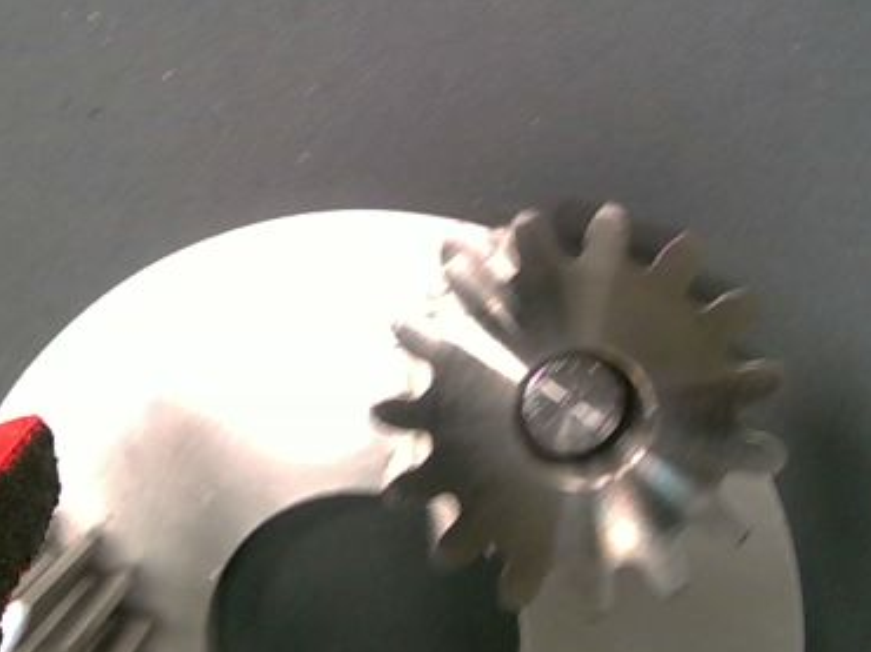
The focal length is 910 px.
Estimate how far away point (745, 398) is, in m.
0.108
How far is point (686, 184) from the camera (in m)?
0.144
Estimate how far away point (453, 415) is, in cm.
10.7
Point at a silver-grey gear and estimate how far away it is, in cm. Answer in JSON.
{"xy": [582, 420], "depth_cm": 10.7}
